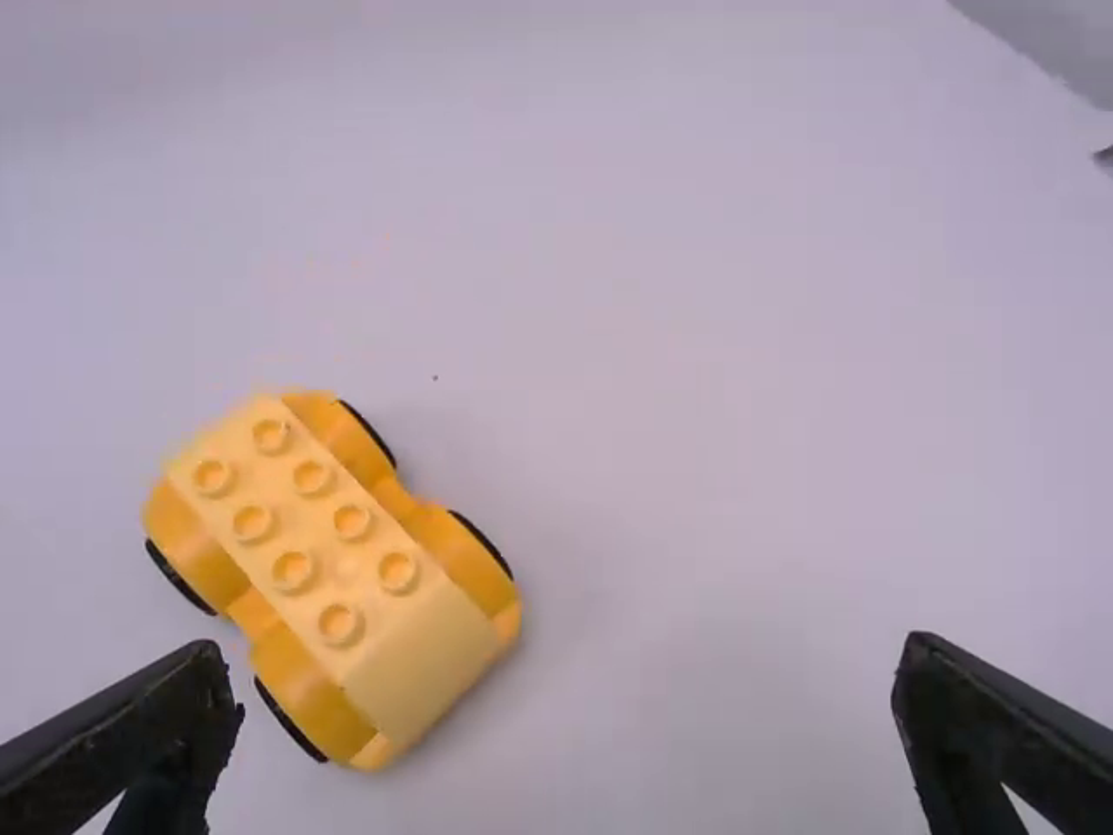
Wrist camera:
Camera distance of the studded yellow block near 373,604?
14.7 cm
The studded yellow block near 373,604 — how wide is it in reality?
5.0 cm
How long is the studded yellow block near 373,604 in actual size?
8.7 cm
